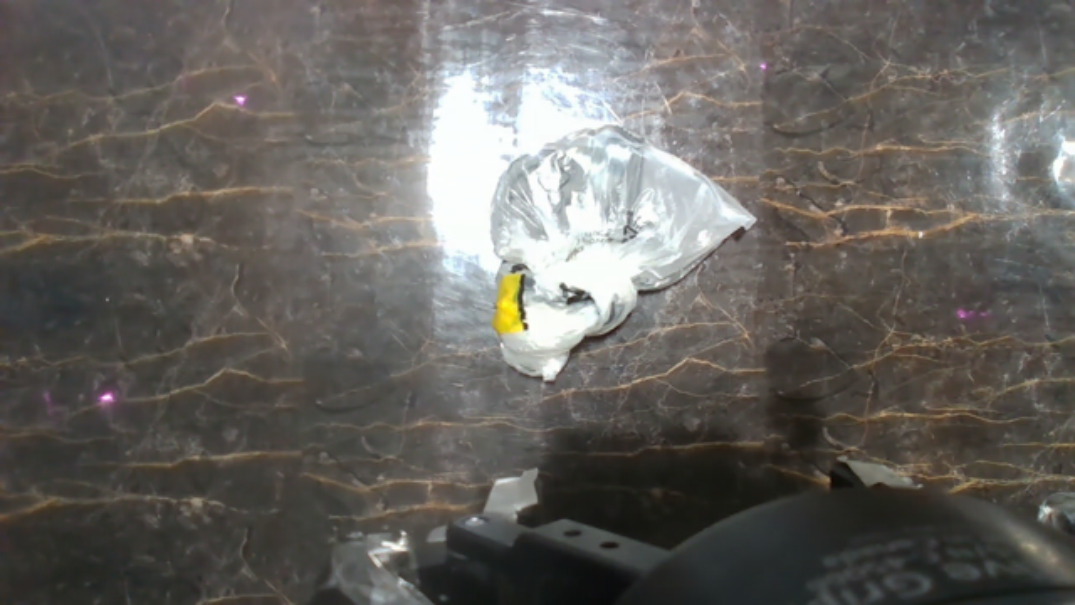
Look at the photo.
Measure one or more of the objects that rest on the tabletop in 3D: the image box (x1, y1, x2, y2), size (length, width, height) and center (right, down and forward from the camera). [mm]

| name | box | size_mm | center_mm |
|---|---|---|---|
| clear plastic bag | [492, 126, 756, 381] | [139, 96, 61] | [25, -37, 391] |

